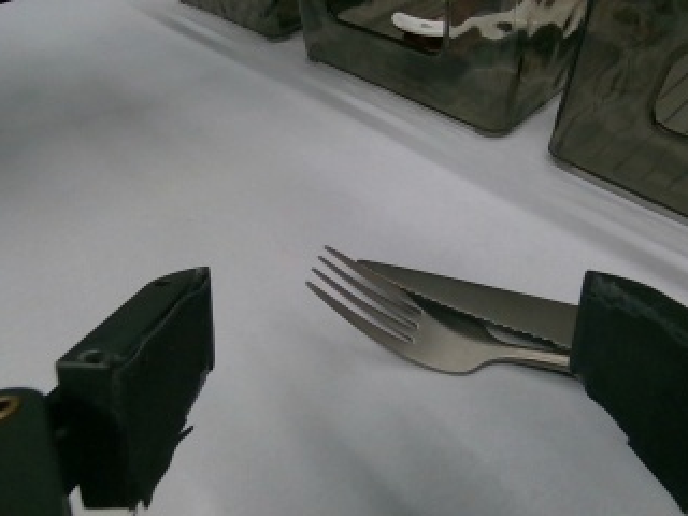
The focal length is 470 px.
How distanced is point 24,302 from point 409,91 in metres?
0.203

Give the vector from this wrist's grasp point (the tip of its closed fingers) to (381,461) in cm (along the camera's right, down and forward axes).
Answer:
(0.1, 5.1, 2.0)

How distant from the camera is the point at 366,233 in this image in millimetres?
193

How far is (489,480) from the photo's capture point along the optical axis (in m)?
0.126

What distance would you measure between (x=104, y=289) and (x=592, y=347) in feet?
0.579

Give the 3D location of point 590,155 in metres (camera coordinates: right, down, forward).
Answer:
(0.100, -0.041, 0.188)

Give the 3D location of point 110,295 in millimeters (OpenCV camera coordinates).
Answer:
(-93, 15, 187)

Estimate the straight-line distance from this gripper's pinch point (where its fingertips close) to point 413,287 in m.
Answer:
0.052

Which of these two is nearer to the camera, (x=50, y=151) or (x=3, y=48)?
(x=50, y=151)

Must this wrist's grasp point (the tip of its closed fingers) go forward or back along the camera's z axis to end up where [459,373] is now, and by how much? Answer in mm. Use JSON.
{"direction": "forward", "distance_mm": 34}

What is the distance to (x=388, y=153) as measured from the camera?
0.738 feet

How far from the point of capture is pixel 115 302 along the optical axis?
0.607 feet

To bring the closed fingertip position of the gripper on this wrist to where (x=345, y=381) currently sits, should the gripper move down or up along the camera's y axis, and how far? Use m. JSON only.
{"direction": "down", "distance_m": 0.033}

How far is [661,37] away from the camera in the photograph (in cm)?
14.7

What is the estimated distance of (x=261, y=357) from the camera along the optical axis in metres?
0.159

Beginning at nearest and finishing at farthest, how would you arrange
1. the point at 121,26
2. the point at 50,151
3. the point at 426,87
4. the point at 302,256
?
the point at 302,256, the point at 426,87, the point at 50,151, the point at 121,26

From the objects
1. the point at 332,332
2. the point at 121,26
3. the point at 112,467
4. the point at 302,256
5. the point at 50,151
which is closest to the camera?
the point at 112,467

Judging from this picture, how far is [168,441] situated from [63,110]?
29.5 cm

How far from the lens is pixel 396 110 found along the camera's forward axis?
249mm

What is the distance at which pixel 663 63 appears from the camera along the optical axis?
0.151 m

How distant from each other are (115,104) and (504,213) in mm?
246

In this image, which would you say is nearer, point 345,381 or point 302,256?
point 345,381

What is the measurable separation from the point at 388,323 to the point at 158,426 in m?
0.100

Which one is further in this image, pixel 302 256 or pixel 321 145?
pixel 321 145

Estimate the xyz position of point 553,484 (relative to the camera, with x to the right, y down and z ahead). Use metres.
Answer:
(0.056, 0.060, 0.123)

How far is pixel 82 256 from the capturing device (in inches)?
8.03

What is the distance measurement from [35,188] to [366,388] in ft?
0.686
